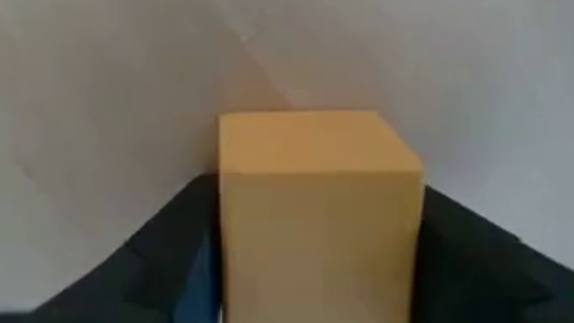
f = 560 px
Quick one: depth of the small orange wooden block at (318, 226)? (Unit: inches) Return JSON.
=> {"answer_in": 3.2}
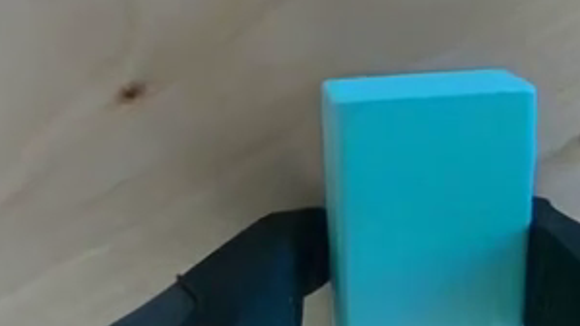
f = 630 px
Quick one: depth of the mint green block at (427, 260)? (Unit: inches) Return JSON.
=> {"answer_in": 3.5}
